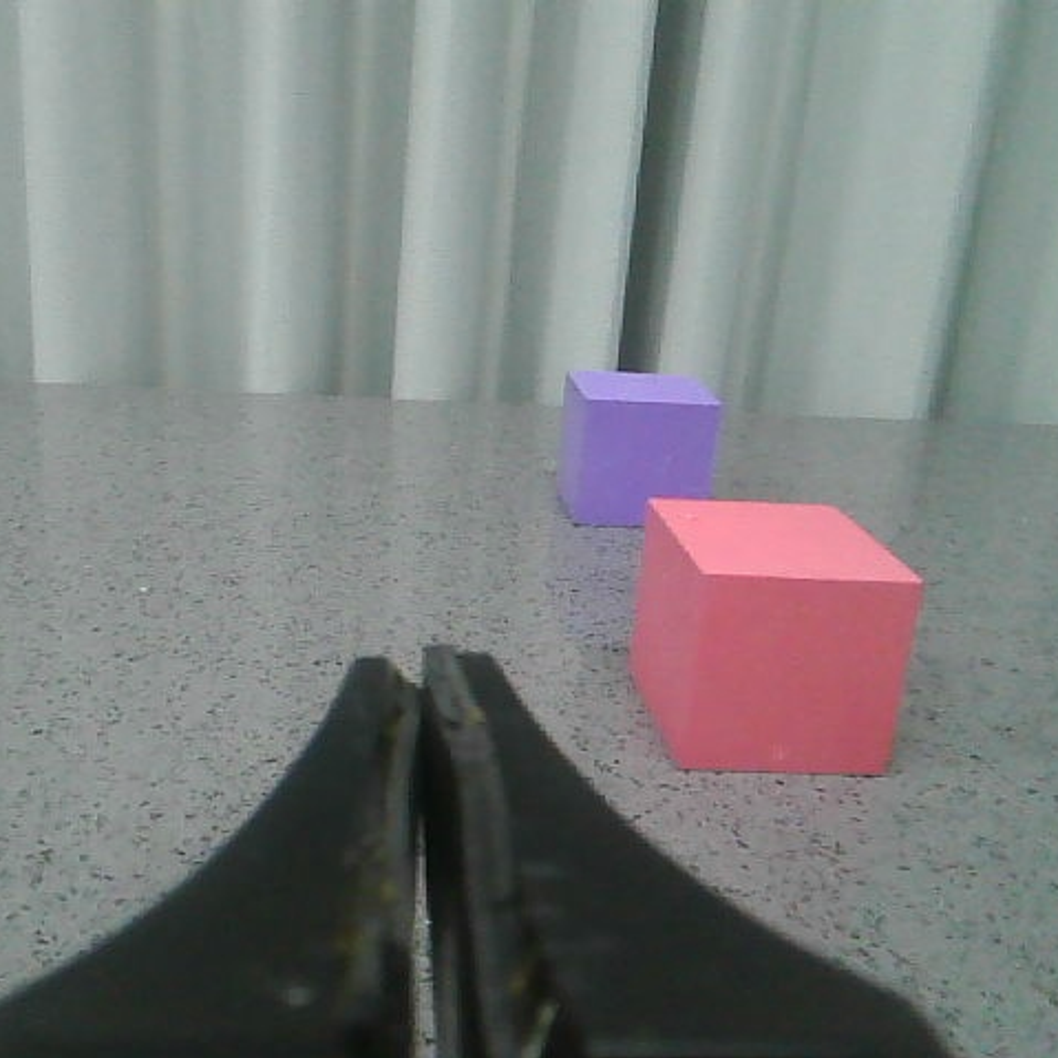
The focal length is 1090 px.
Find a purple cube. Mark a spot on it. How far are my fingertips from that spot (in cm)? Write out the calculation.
Where the fingertips would meet: pixel (413, 795), depth ≈ 11.6 cm
Purple cube: pixel (639, 431), depth ≈ 47.8 cm
Forward = object depth - fingertip depth = 47.8 - 11.6 = 36.2 cm
Right of the fingertips ≈ 9.8 cm
Down from the fingertips ≈ -5.7 cm
Distance = √(forward² + right² + down²) = √(36.2² + 9.8² + (-5.7)²) = 37.9 cm
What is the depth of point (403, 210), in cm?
66.5
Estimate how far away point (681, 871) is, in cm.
7.3
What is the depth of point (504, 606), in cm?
40.5
